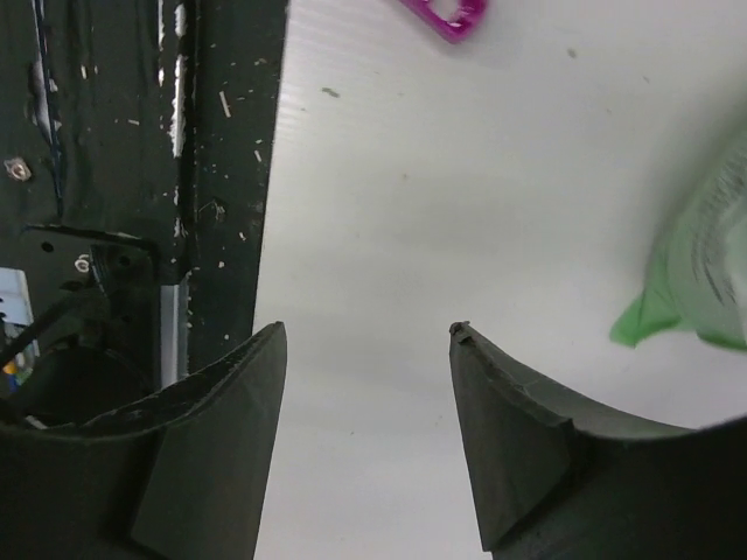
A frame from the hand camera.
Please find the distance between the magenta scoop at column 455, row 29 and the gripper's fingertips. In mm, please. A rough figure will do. 140mm
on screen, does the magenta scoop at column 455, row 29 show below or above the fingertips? above
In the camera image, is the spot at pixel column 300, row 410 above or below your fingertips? below
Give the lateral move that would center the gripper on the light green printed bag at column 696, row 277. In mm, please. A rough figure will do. 149mm to the right
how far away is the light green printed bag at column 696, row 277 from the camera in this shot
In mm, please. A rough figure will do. 206mm
